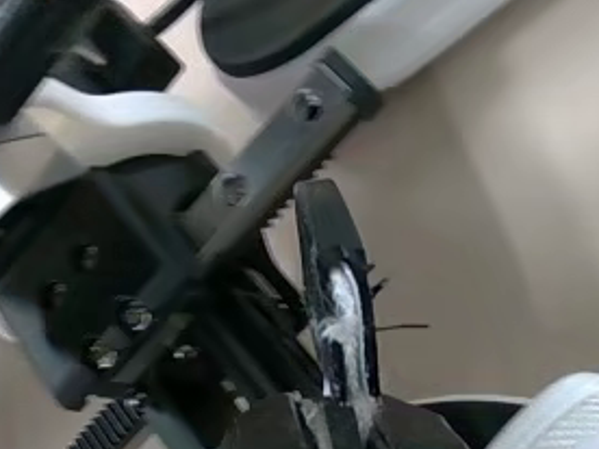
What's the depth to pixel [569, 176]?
179 millimetres, roughly.
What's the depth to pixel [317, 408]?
85 millimetres, roughly.
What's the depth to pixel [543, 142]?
186 millimetres, roughly.
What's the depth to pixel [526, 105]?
193 millimetres, roughly.
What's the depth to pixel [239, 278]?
163 millimetres, roughly.
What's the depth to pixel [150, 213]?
150 millimetres, roughly.
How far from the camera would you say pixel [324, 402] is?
Roughly 87 millimetres.
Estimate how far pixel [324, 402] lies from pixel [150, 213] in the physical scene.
Looks like 73 millimetres.
